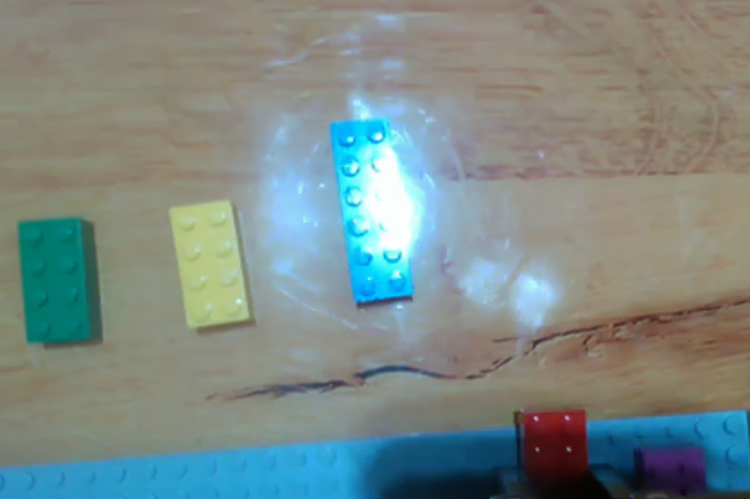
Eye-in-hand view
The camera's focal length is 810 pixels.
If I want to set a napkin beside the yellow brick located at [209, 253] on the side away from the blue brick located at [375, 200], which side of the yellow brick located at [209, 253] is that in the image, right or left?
left
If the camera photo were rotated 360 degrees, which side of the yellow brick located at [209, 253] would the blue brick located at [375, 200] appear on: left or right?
right
